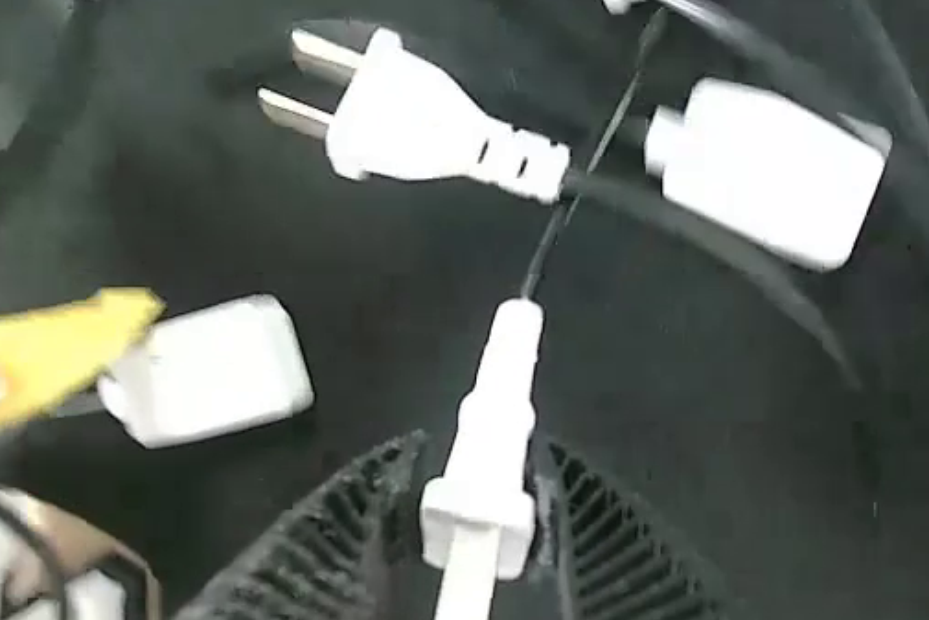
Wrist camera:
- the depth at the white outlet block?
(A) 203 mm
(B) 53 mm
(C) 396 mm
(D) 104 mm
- A
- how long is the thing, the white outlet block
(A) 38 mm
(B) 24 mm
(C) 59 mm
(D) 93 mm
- C
